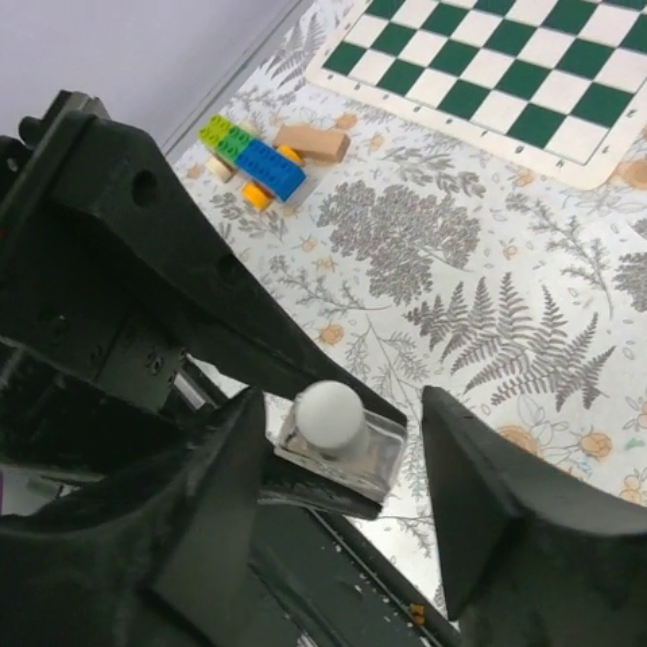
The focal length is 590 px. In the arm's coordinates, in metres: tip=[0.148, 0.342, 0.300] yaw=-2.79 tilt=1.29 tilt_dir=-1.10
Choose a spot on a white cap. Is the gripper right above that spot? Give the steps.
White cap: pixel (330, 415)
Going straight down, the gripper lands at: (340, 401)
Gap right in the picture: about 0.005 m
Gap up in the picture: about -0.009 m
Picture right, in the arm's axes = (cos(yaw), sin(yaw)) = (cos(-2.79), sin(-2.79)) = (-0.939, -0.344)
Picture up, in the arm's axes = (-sin(yaw), cos(yaw)) = (0.344, -0.939)
Move = gap right * picture right + gap up * picture up = 0.005 * (-0.939, -0.344) + (-0.009) * (0.344, -0.939) = (-0.008, 0.007) m
New position = tip + move = (0.148, 0.342) + (-0.008, 0.007) = (0.140, 0.349) m
Distance to move = sqrt((-0.008)^2 + 0.007^2) = 0.011 m
Lined up (within 0.02 m)? 0.011 < 0.02, so yes
